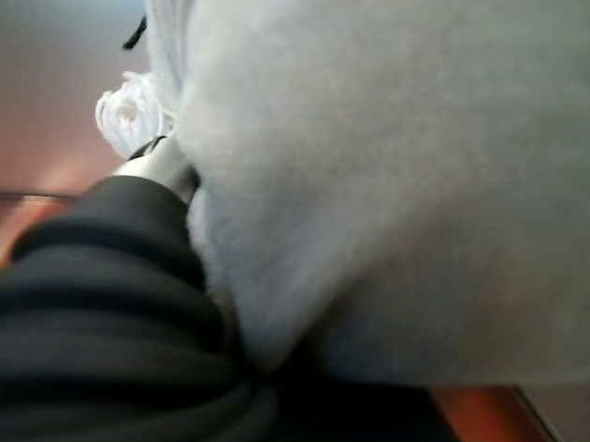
Prompt: What's the camera's distance to pixel [474, 292]? Roughly is fine.
Response: 3 inches

Prompt: Pixel [423, 307] is how far from the camera? Roughly is fine.
Response: 3 inches

Prompt: How much distance separates the camera from pixel [414, 307]? Roughly is fine.
Response: 3 inches

Prompt: Tell me the distance between the camera and pixel [172, 173]. Roughly is fine.
Response: 3 inches

Prompt: how far away is pixel [506, 410] from the camera in this shot
Roughly is fine.
Response: 29 inches

Prompt: Can you measure pixel [423, 307] to the cushion at [387, 185]? Roughly is fine.
Response: 1 inch

Prompt: How far are pixel [578, 208] and pixel [172, 173] from each other? Roughly is fine.
Response: 4 inches

Prompt: dist pixel [474, 292] to pixel [506, 410]? Roughly is fine.
Response: 36 inches

